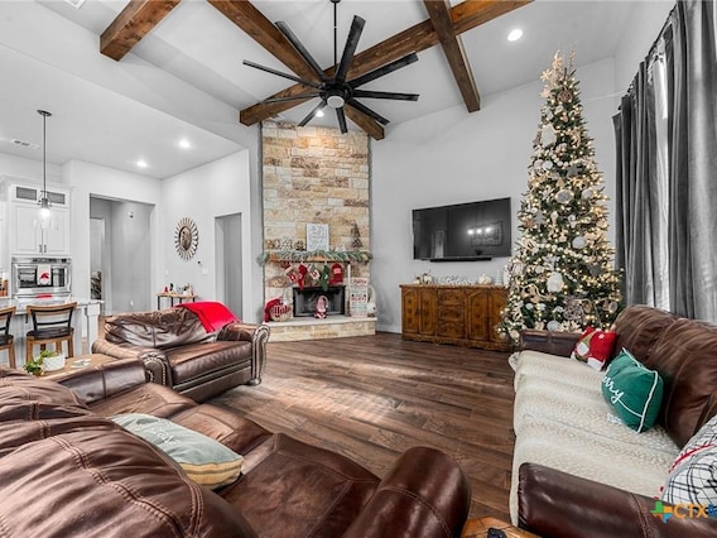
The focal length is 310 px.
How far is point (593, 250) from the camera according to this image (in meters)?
3.18

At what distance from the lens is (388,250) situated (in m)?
6.01

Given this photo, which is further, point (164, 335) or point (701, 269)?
point (164, 335)

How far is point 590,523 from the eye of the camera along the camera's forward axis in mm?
727

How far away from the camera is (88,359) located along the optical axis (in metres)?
2.26

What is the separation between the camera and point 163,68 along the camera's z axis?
13.4 ft

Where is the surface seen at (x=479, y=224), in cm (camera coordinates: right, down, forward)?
(189, -71, 496)

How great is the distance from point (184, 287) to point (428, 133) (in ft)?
18.4

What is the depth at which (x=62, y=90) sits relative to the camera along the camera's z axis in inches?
141

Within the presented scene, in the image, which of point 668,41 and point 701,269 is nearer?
point 701,269

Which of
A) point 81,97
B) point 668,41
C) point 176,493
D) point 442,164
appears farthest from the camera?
point 442,164

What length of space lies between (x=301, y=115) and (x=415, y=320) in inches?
158

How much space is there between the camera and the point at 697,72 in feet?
6.00

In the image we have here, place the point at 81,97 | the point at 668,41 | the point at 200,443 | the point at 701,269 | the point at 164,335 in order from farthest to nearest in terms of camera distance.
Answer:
1. the point at 81,97
2. the point at 164,335
3. the point at 668,41
4. the point at 701,269
5. the point at 200,443

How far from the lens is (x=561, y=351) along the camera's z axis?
258cm

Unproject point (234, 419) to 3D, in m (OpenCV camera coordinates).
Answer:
(-0.60, 0.73, 1.51)

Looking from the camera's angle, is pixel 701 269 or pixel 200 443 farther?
pixel 701 269

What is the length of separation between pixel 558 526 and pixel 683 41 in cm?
283

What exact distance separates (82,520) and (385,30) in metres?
4.50

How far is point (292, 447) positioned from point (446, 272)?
4477 millimetres

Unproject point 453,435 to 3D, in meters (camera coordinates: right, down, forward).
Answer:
(0.68, 1.19, 2.25)

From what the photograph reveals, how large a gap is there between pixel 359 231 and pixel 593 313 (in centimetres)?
384

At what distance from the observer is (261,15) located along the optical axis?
10.8 feet
